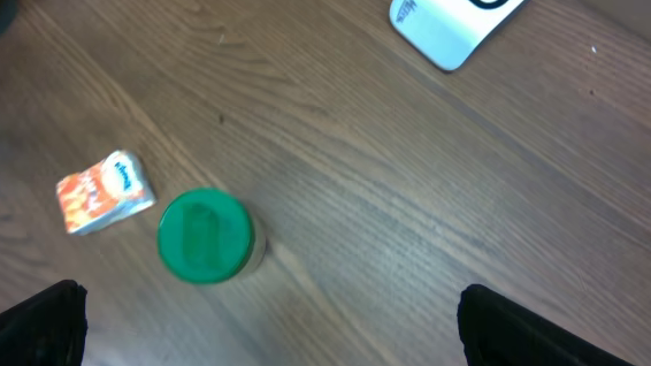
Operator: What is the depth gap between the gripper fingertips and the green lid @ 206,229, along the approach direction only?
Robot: around 14.1 centimetres
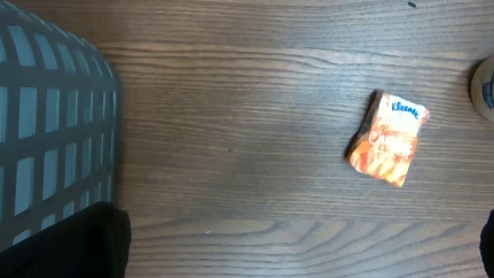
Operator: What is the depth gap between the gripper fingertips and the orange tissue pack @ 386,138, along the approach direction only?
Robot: around 20.3 centimetres
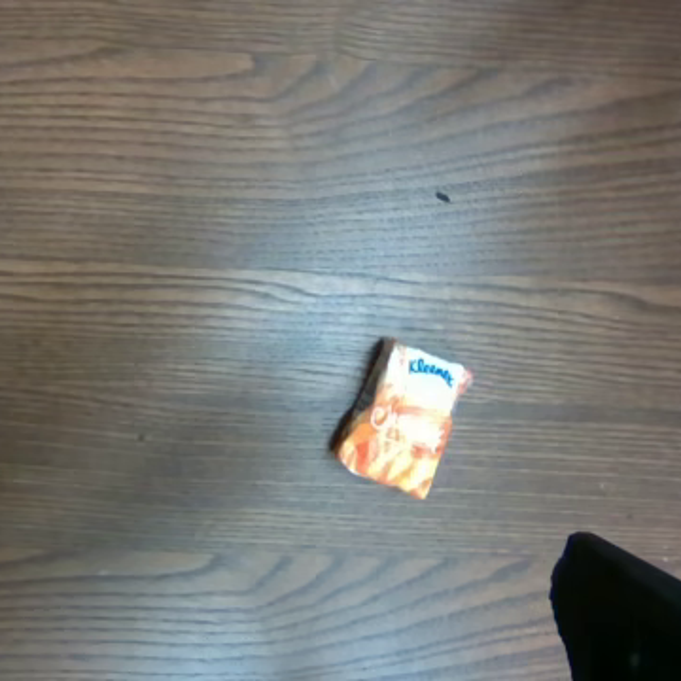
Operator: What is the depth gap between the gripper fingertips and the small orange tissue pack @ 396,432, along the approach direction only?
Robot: around 20.0 centimetres
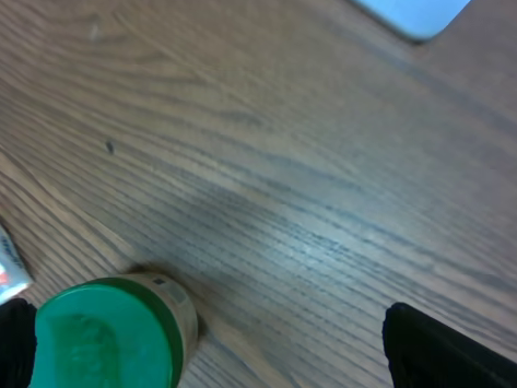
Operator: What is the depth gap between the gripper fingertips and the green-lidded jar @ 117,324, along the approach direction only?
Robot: around 3.3 centimetres
